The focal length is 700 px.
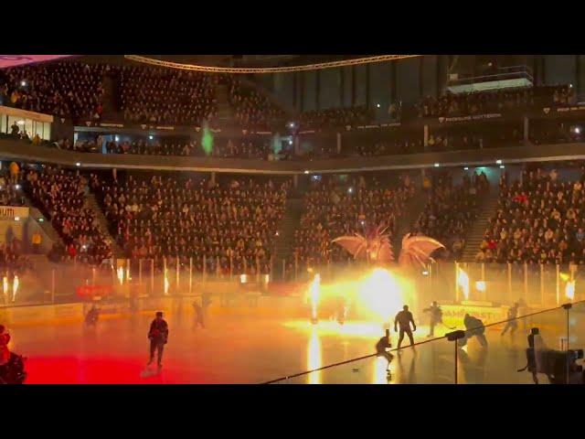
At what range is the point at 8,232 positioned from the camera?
103 ft

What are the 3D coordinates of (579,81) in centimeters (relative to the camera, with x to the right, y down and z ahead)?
(1593, -765, 3872)

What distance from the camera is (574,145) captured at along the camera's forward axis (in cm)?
3344

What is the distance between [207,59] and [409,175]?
16491mm

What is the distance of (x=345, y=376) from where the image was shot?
29.8 ft

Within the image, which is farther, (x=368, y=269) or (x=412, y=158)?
(x=412, y=158)

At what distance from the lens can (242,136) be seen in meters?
45.0

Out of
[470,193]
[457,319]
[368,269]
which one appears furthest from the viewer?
[470,193]

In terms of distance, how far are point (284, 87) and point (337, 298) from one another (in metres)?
26.5

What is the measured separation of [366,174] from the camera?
42.8 meters

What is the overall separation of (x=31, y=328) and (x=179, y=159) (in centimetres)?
1956

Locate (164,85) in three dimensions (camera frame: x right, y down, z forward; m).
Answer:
(-8.26, -8.61, 44.81)

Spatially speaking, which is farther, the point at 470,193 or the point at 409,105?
the point at 409,105

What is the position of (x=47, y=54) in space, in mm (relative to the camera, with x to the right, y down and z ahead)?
(-3011, -2024, 8547)

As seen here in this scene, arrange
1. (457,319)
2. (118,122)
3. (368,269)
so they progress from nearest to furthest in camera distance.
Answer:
(457,319) < (368,269) < (118,122)

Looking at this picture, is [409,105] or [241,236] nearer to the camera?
[241,236]

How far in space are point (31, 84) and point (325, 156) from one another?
17199 millimetres

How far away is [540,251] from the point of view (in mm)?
26719

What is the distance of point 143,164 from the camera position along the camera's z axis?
40250 millimetres

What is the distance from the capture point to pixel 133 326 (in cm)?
2414

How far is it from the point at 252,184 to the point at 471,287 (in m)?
19.2

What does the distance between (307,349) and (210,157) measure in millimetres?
24495

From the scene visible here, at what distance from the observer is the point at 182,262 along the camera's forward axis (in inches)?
1216
